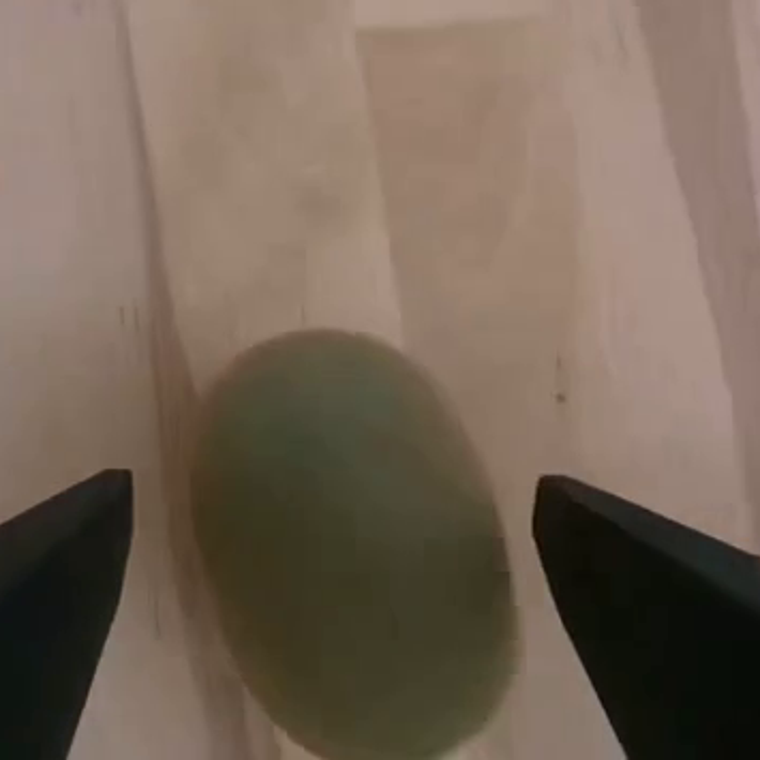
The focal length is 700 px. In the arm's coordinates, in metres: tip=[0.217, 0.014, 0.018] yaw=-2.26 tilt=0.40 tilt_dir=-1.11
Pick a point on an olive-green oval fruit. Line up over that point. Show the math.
Olive-green oval fruit: at (352, 540)
Where the gripper would land: (318, 478)
Offset right in the picture ≈ 0.006 m
Offset up in the picture ≈ -0.012 m
Picture right, in the arm's axes = (cos(yaw), sin(yaw)) = (cos(-2.26), sin(-2.26)) = (-0.636, -0.772)
Picture up, in the arm's axes = (-sin(yaw), cos(yaw)) = (0.772, -0.636)
Move = offset right × picture right + offset up × picture up = 0.006 × (-0.636, -0.772) + (-0.012) × (0.772, -0.636) = (-0.013, 0.003) m
New position = tip + move = (0.217, 0.014) + (-0.013, 0.003) = (0.204, 0.017) m
Length of the move = √((-0.013)² + 0.003²) = 0.013 m
Already lined up (within 0.02 m)? 0.013 < 0.02, so yes
